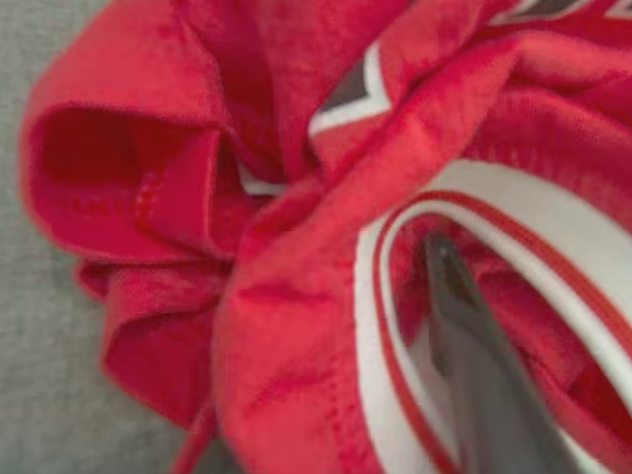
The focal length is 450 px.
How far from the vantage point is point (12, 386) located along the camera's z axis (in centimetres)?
8.2

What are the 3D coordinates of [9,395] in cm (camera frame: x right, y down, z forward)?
(-5.3, 2.7, 8.1)

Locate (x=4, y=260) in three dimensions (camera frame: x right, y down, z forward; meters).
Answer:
(-0.060, 0.005, 0.092)

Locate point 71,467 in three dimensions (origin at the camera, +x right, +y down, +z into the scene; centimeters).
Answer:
(-4.0, 3.8, 7.7)

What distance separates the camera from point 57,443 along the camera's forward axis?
0.078m

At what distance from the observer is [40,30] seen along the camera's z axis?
0.402 ft

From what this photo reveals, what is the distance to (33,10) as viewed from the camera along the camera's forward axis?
0.414 feet

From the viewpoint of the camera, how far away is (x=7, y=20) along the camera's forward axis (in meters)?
0.123

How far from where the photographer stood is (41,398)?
0.267 feet

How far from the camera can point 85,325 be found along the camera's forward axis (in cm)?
8.8

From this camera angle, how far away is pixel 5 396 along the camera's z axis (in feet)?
0.265

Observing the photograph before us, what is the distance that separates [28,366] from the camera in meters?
0.083
